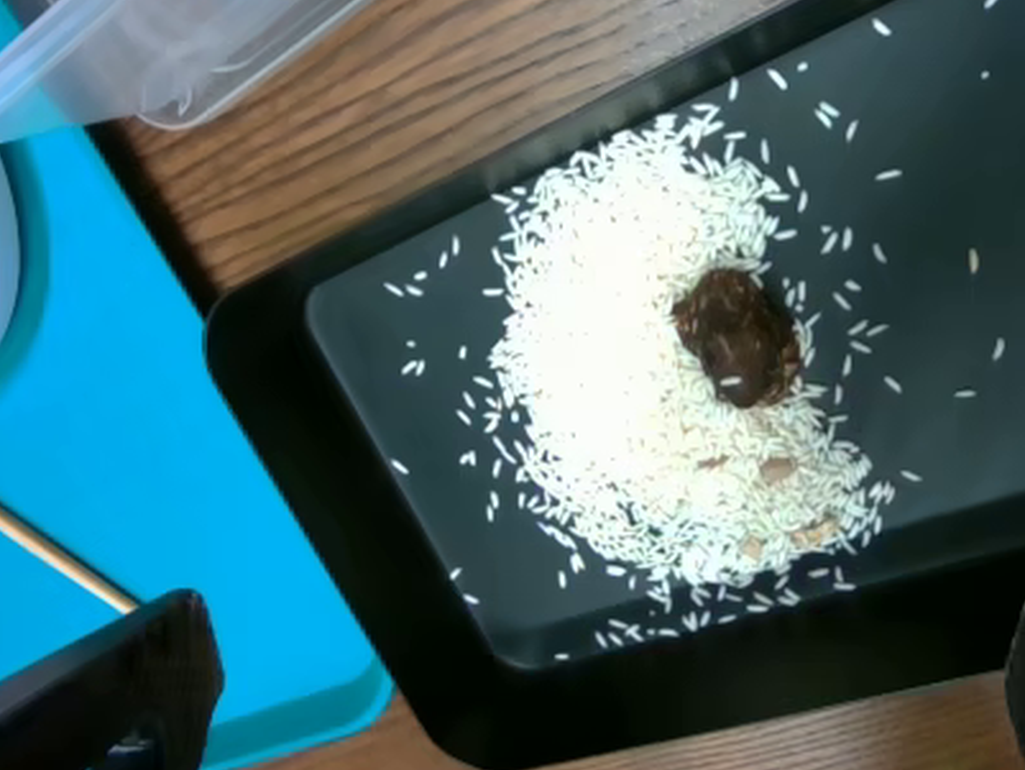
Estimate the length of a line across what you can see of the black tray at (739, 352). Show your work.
True span ~ 19.6 cm
Edge pixels: (654, 76), (847, 696)
Span in the image = sqrt((847 - 654)**2 + (696 - 76)**2) = 649 px
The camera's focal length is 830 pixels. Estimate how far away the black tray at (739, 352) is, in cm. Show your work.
Depth = focal length * true span / span in the image = 830 * 19.6 / 649 = 25.1 cm
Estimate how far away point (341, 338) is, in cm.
28.8
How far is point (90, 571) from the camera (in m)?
0.349
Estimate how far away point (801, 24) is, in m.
0.221
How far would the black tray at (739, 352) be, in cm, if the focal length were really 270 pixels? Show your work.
Depth = focal length * true span / span in the image = 270 * 19.6 / 649 = 8.2 cm
